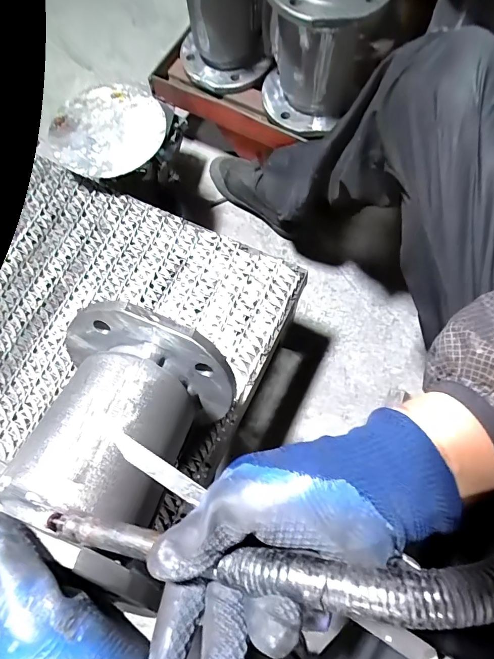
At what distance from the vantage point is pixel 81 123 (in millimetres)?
562

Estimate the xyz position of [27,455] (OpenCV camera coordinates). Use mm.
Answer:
(-161, 92, 284)

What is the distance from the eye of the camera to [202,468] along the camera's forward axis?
17.98 inches

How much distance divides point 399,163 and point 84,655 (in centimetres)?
44.1

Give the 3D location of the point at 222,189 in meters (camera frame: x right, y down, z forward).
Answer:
(-0.049, -0.282, 0.781)

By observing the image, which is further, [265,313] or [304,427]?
[304,427]

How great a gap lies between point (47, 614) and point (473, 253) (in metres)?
0.395

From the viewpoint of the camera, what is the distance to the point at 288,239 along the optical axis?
77.2 centimetres

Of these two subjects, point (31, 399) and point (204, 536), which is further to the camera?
point (31, 399)

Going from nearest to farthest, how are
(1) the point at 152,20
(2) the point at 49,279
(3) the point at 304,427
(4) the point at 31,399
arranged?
(4) the point at 31,399 → (2) the point at 49,279 → (3) the point at 304,427 → (1) the point at 152,20

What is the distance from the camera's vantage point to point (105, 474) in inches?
10.93

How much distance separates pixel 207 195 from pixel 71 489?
25.99 inches

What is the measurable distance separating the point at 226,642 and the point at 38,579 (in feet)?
0.312

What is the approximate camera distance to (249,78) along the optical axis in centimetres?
69.8

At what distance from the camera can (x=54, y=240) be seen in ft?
1.834

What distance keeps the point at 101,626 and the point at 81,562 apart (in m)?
0.043

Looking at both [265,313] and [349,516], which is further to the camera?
[265,313]

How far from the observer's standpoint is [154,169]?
2.134 feet

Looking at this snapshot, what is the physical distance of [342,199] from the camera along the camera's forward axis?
50.8 centimetres

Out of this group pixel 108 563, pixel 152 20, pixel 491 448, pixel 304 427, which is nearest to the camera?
pixel 491 448

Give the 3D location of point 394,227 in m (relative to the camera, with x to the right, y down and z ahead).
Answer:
(0.273, -0.188, 0.717)

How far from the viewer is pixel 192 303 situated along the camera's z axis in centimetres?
52.1

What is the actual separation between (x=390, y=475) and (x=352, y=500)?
23 millimetres
